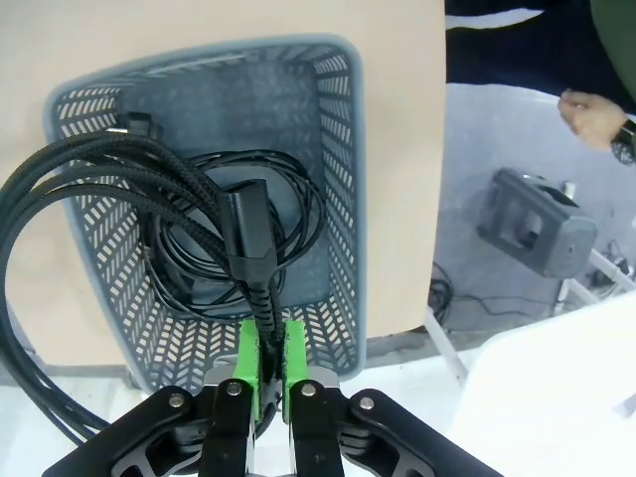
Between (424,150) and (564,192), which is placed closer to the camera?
(424,150)

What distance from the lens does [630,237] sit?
1.660 meters

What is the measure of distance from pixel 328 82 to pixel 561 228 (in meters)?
1.124

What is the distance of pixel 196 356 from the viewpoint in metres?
0.373

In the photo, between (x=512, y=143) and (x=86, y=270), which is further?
(x=512, y=143)

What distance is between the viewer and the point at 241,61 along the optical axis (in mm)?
284

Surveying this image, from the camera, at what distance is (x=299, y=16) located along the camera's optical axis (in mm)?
294

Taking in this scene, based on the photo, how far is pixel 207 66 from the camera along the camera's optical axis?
0.277 metres

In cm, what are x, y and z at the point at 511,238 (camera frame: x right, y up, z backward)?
(87.0, 3.9, -148.1)

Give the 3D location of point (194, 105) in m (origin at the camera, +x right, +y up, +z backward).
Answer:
(-0.119, 0.136, -0.315)

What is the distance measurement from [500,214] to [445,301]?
0.477 metres

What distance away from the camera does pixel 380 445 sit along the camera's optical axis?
91mm

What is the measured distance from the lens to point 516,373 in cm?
61.0

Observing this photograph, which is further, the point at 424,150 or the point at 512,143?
the point at 512,143

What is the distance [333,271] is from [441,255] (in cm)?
119.6

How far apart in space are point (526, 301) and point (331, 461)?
1994 mm

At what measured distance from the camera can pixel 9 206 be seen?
0.103 metres
